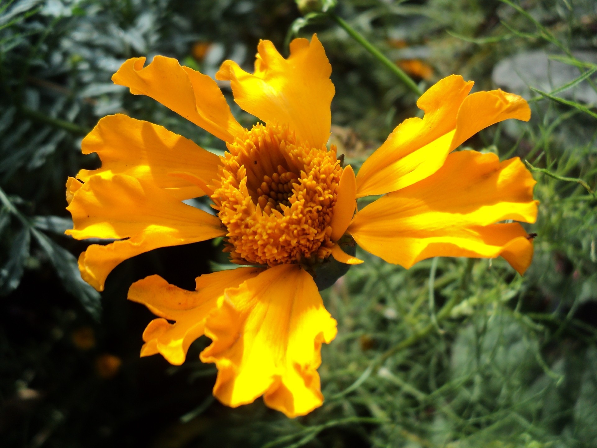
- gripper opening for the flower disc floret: 1.5 centimetres
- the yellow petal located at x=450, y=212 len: 2.1 centimetres
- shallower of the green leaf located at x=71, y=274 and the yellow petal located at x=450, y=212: the yellow petal
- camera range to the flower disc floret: 9.7 centimetres
